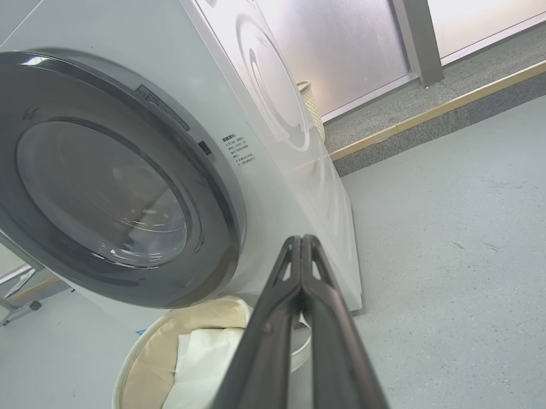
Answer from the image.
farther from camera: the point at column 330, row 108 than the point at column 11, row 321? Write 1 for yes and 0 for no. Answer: 0
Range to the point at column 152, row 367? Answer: The point at column 152, row 367 sits 0.63 m from the camera.
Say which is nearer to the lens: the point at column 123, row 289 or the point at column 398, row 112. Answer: In this photo, of the point at column 123, row 289 and the point at column 398, row 112, the one closer to the camera is the point at column 123, row 289.
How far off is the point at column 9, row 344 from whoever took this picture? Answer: The z-distance from the camera to the point at column 9, row 344 is 1.64 m.
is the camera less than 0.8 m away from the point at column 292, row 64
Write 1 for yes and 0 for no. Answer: 0
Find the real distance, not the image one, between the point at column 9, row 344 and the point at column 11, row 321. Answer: As the crow flies, the point at column 9, row 344 to the point at column 11, row 321 is 0.38 m.
